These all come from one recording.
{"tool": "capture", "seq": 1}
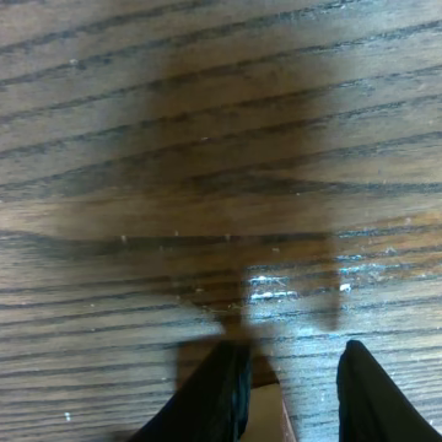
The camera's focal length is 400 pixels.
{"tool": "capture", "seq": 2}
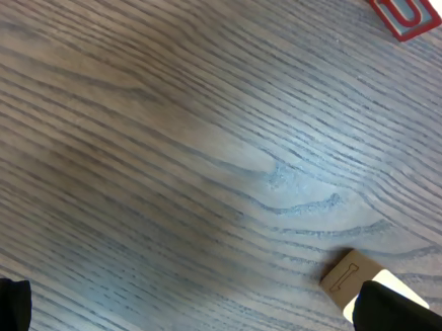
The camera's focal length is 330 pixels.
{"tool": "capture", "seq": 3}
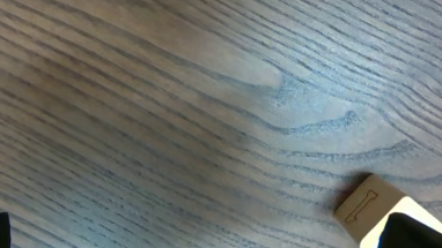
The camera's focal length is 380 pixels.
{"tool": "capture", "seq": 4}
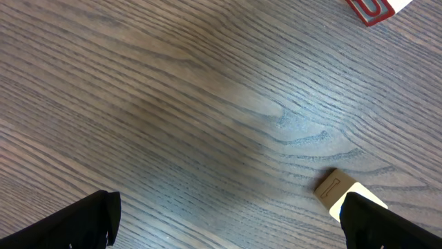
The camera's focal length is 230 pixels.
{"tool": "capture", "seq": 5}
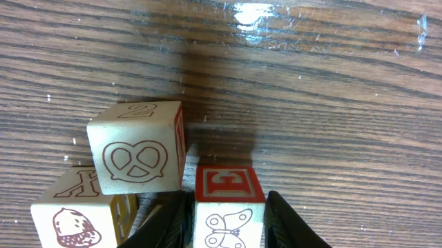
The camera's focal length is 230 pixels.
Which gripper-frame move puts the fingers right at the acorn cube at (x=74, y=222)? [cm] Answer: 5.8 cm to the left, 0.2 cm down and 0.8 cm back.
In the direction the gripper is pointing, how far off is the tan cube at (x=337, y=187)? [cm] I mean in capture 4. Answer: 5.5 cm.
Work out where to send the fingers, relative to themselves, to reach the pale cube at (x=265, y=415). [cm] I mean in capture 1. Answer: 0.3 cm to the left, 1.8 cm down and 0.0 cm back.
